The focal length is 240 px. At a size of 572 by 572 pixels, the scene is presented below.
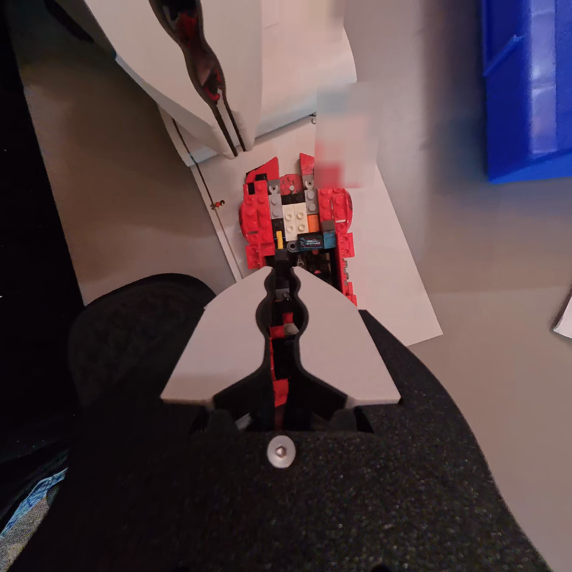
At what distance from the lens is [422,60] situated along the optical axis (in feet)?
0.546

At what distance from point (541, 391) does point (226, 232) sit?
0.256m

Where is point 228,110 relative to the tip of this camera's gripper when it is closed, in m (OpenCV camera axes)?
(-0.025, -0.073, -0.031)

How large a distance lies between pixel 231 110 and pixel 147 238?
0.122 metres

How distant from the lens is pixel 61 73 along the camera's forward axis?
0.184 metres

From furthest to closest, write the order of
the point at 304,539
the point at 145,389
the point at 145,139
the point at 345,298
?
1. the point at 145,139
2. the point at 345,298
3. the point at 145,389
4. the point at 304,539

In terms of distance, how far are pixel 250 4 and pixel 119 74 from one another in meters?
0.152

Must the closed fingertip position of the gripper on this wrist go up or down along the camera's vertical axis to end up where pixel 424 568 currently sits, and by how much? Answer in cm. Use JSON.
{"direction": "down", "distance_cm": 5.3}

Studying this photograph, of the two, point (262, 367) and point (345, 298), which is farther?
point (345, 298)

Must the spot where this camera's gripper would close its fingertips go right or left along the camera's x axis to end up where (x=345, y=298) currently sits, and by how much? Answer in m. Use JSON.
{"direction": "right", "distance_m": 0.027}

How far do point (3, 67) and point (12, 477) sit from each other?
12.52 inches

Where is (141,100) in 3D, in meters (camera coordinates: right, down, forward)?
(-0.109, -0.140, 0.181)

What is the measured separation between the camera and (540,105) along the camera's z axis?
0.116m

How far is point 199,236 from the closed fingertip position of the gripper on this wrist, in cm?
8.1

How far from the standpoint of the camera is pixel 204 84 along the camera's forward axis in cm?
14.8

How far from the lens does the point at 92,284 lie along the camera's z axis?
0.191 metres

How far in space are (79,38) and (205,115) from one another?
177mm

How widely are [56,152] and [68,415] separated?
20.7cm

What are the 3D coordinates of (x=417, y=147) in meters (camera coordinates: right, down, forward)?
(0.093, -0.098, 0.170)

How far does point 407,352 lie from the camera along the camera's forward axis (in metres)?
0.077

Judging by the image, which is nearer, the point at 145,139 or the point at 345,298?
the point at 345,298

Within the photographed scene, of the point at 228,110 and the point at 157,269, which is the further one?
the point at 157,269

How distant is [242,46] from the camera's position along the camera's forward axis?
0.323 feet

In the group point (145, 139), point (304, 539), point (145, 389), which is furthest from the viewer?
point (145, 139)

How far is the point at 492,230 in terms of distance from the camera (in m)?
0.169

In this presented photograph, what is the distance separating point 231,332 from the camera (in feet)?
0.275

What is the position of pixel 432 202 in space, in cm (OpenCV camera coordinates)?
(10.4, -5.9, 17.1)
